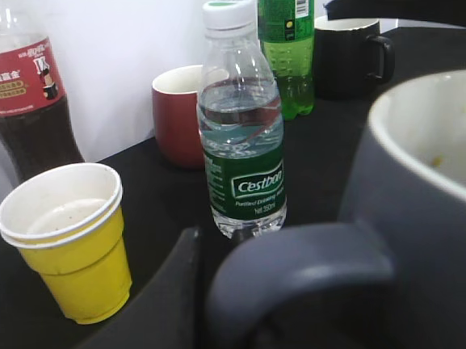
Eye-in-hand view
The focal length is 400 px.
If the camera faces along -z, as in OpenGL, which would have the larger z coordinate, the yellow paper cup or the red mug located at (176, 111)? the yellow paper cup
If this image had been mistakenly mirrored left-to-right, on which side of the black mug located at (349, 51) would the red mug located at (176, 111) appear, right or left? right
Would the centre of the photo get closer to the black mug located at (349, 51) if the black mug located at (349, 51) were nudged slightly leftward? yes
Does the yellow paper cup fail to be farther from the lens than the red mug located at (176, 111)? yes
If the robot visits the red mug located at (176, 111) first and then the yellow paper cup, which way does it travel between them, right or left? left
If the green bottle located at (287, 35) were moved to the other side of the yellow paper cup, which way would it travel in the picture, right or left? left
